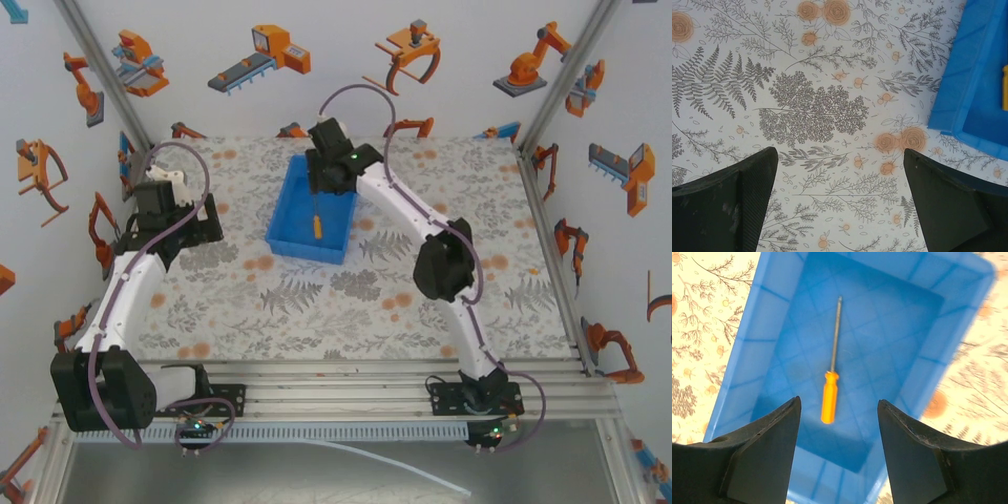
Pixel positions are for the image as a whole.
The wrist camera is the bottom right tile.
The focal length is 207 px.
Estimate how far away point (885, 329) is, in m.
0.263
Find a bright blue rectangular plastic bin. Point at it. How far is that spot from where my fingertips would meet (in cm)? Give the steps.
Where the fingertips would meet: pixel (838, 403), depth ≈ 14.9 cm
Bright blue rectangular plastic bin: pixel (767, 320), depth ≈ 23.4 cm
Forward = object depth - fingertip depth = 23.4 - 14.9 = 8.5 cm
Right of the fingertips ≈ -8.3 cm
Down from the fingertips ≈ -8.4 cm
Distance = sqrt(forward^2 + right^2 + down^2) = sqrt(8.5^2 + (-8.3)^2 + (-8.4)^2) = 14.5 cm
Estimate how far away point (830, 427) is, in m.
0.292
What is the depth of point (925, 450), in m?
0.065
